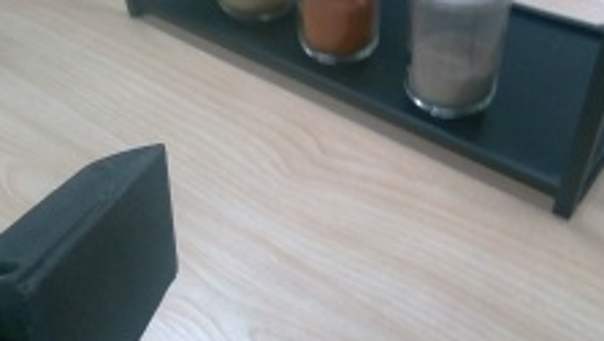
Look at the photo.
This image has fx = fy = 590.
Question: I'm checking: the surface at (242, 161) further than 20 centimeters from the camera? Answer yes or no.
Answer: Yes.

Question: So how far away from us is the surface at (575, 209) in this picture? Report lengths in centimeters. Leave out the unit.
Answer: 31.8

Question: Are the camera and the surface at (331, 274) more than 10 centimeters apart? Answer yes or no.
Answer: Yes.

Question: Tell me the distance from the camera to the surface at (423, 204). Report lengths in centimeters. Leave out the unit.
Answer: 33.9

